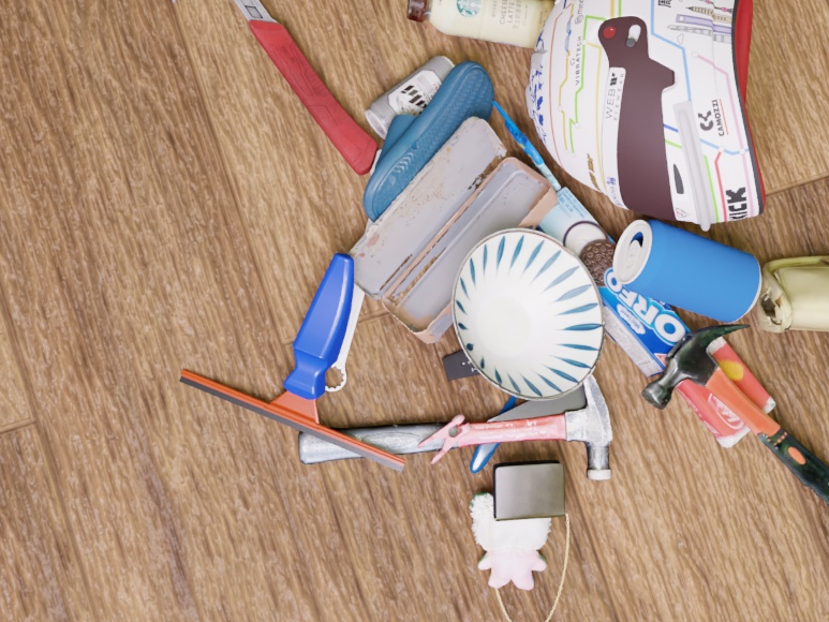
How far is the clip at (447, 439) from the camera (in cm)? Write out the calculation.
Edge pixels: (421, 447), (463, 415)
Physical size across the line of sight ≈ 5.4 cm
Apparent size = √((463 - 421)² + (447 - 415)²) = 53 px
Focal length ≈ 980 px
Distance = focal length · physical size / apparent size = 980 · 5.4 / 53 = 99.8 cm
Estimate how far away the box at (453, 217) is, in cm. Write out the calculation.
Edge pixels: (513, 156), (383, 307)
Physical size across the line of sight ≈ 20.6 cm
Apparent size = √((513 - 383)² + (307 - 156)²) = 199 px
Distance = focal length · physical size / apparent size = 980 · 20.6 / 199 = 101.4 cm
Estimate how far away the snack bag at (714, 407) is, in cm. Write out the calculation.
Edge pixels: (713, 341), (770, 412)
Physical size across the line of sight ≈ 10.2 cm
Apparent size = √((770 - 713)² + (412 - 341)²) = 91 px
Distance = focal length · physical size / apparent size = 980 · 10.2 / 91 = 109.8 cm
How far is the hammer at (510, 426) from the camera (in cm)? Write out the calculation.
Edge pixels: (298, 435), (611, 435)
Physical size across the line of sight ≈ 32.9 cm
Apparent size = 611 - 298 = 313 px
Distance = focal length · physical size / apparent size = 980 · 32.9 / 313 = 103.0 cm
